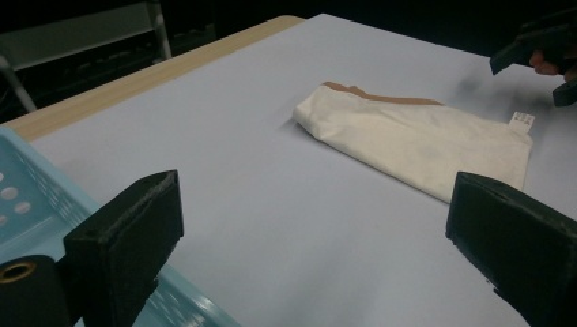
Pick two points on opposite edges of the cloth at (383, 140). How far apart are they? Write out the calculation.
Real span ≈ 22.9 cm
Opposite edges: (304, 128), (527, 164)
Span in the image = √((527 - 304)² + (164 - 128)²) = 226 px
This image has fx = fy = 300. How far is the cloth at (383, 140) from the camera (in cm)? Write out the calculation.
Distance from the camera = focal length · real span / span in the image = 300 · 22.9 / 226 = 30.4 cm
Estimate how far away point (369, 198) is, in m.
0.27
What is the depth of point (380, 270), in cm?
22.0
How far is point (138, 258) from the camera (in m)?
0.07
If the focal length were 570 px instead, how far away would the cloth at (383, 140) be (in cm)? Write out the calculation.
Distance from the camera = focal length · real span / span in the image = 570 · 22.9 / 226 = 57.8 cm
